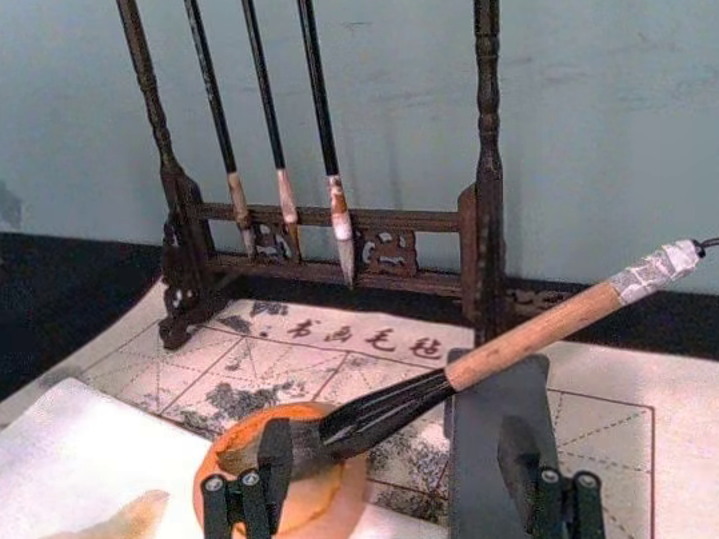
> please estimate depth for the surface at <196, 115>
Approximately 549 millimetres.
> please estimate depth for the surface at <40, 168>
Approximately 711 millimetres.
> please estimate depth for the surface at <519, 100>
Approximately 400 millimetres.
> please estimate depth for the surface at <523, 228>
Approximately 449 millimetres.
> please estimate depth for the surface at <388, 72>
Approximately 436 millimetres.
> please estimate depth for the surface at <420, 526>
Approximately 256 millimetres.
